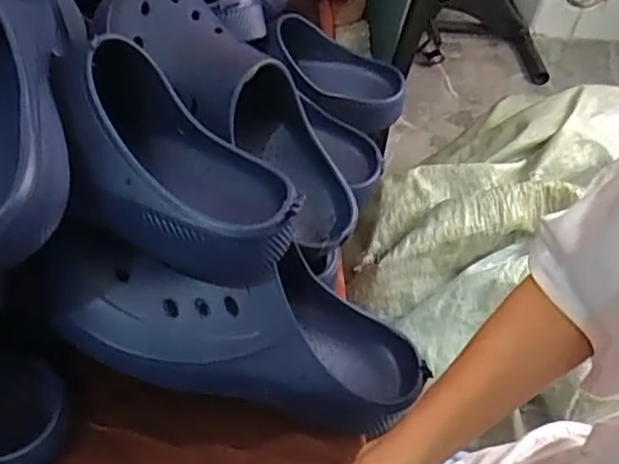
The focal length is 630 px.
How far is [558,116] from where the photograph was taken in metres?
1.034

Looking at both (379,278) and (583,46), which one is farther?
(583,46)

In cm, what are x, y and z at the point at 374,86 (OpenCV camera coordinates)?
(7.9, -17.7, 76.6)

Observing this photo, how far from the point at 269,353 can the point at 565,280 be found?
20.1 cm

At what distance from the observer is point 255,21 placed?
2.046 feet

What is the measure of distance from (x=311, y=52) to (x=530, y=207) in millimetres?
397

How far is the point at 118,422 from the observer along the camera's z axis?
0.466 metres

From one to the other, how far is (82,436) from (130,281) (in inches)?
5.33

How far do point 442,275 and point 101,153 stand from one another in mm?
648

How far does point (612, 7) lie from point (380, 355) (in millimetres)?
1967

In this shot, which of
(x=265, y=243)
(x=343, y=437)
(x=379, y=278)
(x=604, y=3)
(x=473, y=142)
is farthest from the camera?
(x=604, y=3)

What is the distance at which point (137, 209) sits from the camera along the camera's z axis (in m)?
0.374

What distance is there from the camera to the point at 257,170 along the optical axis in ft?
1.368

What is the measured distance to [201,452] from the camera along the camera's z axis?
0.452m

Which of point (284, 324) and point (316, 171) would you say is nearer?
point (284, 324)

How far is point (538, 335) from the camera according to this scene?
1.316 feet

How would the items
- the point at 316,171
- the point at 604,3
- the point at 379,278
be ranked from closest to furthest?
the point at 316,171, the point at 379,278, the point at 604,3

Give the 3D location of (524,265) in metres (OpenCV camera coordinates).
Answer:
(0.303, 0.048, 0.888)

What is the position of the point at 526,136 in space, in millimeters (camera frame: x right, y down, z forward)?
(346, -153, 1008)

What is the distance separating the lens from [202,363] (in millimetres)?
416

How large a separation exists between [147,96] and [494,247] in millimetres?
631

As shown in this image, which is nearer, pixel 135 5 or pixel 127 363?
pixel 127 363

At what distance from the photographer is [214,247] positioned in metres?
0.380
